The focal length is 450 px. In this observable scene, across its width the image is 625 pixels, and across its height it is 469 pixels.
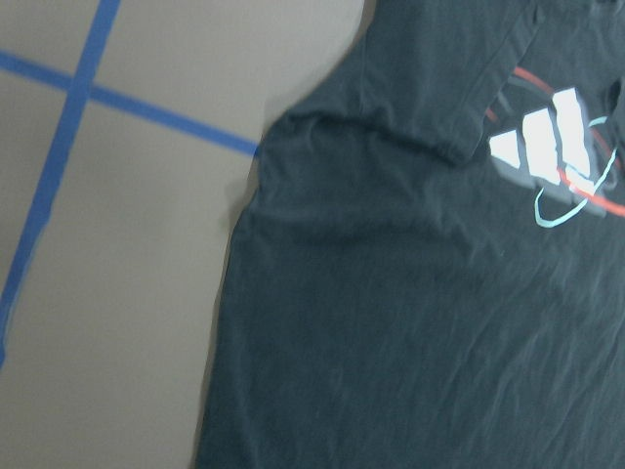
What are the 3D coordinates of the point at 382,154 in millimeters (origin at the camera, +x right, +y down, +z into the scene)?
(49, -59, 324)

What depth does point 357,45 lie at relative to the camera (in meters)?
0.326

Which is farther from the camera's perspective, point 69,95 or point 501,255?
point 501,255

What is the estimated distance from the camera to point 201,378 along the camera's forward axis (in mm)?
264

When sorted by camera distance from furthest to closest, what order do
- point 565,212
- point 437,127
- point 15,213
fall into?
point 565,212, point 437,127, point 15,213

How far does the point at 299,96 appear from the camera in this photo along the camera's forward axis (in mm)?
304

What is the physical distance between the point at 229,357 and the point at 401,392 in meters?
0.127

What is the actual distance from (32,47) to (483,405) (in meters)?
0.379

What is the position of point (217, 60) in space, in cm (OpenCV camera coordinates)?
(-5.9, -10.9, 28.1)

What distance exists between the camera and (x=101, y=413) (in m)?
0.240

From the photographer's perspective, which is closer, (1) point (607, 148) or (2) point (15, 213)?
(2) point (15, 213)

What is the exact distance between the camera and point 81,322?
23.9 cm

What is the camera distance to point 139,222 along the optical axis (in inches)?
10.01

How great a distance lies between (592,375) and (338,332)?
0.885 ft

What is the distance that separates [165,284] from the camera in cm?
25.8

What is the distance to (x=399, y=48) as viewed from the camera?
0.338 meters

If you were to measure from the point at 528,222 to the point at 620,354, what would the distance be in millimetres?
175

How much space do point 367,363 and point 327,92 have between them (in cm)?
18.7

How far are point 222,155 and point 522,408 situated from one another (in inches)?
12.18

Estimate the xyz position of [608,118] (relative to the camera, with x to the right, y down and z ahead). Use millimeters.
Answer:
(296, -119, 453)

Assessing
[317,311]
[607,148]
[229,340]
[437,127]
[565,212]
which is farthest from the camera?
[607,148]

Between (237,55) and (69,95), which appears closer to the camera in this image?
(69,95)

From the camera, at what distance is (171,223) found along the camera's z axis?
26.2 cm
